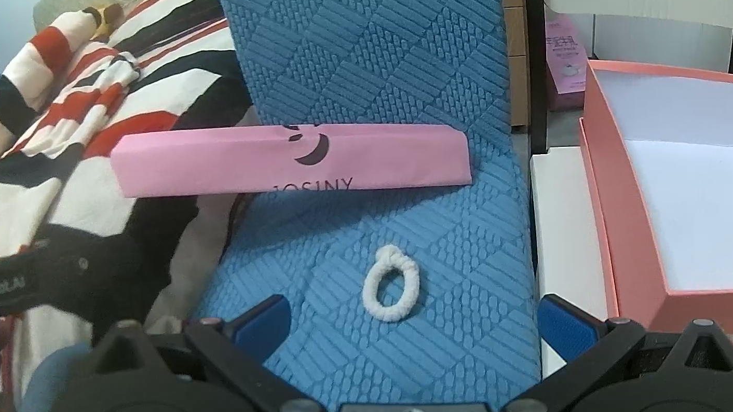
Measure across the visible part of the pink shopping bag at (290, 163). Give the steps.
Real size ≈ 5.9 cm
Endpoints: (289, 127), (291, 189)
Apparent size = √((291 − 289)² + (189 − 127)²) = 62 px
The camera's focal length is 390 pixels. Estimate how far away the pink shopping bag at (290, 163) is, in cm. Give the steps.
Depth = focal length × real size ÷ apparent size = 390 × 5.9 ÷ 62 = 37.1 cm
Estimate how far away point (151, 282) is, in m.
0.34
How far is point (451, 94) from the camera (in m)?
0.45
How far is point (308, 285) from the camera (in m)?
0.38
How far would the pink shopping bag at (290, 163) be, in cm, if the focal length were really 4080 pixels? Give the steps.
Depth = focal length × real size ÷ apparent size = 4080 × 5.9 ÷ 62 = 388.3 cm
